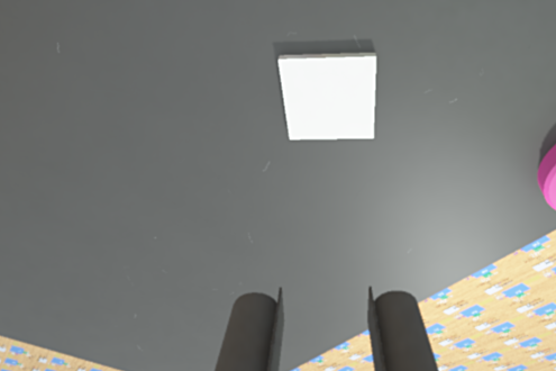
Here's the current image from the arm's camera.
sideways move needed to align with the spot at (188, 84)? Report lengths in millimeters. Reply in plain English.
The lateral move that lines the hand up with the spot at (188, 84) is 103 millimeters to the left.

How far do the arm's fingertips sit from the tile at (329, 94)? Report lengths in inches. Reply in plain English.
Straight-line range from the fingertips to the tile at (329, 94): 8.9 inches.

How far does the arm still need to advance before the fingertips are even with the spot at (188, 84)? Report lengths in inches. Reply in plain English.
Counting only the direction the gripper points, the spot at (188, 84) is ahead of the jaw tips by 9.3 inches.

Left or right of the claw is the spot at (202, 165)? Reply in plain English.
In the photo, the spot at (202, 165) is found to the left of the gripper.

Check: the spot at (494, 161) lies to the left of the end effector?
no

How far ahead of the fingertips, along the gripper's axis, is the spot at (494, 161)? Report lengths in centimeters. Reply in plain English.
Looking down the gripper's axis, the fingertips are behind the spot at (494, 161) by 24.2 centimeters.

